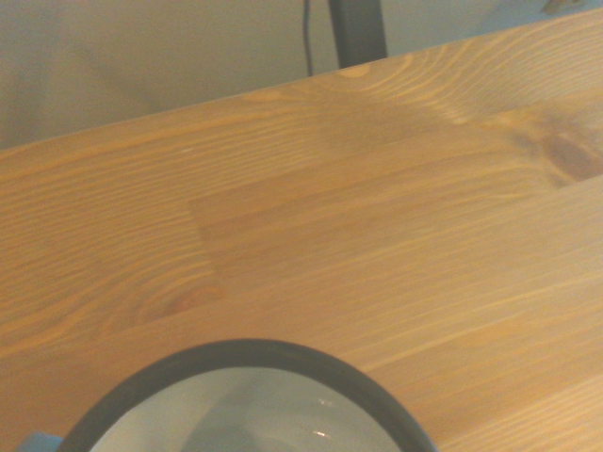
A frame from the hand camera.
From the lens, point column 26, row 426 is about 205 millimetres away.
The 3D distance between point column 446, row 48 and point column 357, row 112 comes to 60 millimetres.
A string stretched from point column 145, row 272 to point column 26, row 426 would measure 68 millimetres.
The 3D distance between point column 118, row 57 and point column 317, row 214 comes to 444 millimetres.
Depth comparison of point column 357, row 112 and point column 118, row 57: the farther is point column 118, row 57.
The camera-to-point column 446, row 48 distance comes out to 280 millimetres.
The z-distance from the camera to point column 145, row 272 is 225 millimetres.
